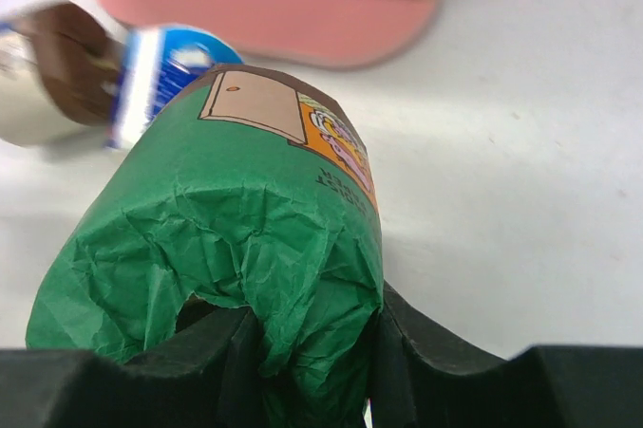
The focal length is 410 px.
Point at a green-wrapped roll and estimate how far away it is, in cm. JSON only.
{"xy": [232, 217], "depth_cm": 9.5}
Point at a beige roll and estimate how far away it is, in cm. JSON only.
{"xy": [33, 59], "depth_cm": 36.5}
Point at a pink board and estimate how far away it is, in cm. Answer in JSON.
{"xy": [338, 33], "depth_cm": 38.8}
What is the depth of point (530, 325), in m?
0.323
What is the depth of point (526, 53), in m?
0.373
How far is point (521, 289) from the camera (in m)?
0.330
